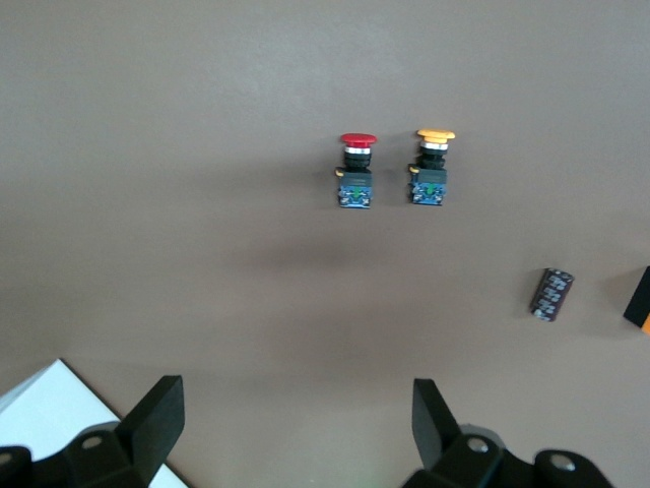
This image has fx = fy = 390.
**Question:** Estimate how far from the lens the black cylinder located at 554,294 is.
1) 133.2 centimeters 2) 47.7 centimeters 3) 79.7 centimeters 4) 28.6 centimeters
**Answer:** 2

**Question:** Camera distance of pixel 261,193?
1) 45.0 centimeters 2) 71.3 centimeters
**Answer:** 1

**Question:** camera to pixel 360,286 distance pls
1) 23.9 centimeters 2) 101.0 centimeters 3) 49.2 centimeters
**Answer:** 3

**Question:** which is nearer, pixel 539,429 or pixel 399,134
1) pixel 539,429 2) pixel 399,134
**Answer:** 2

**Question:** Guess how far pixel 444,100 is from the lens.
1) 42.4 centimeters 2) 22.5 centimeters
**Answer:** 1

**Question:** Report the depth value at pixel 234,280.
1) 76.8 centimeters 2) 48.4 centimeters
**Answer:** 2

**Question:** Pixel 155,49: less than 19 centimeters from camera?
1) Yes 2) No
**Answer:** 2

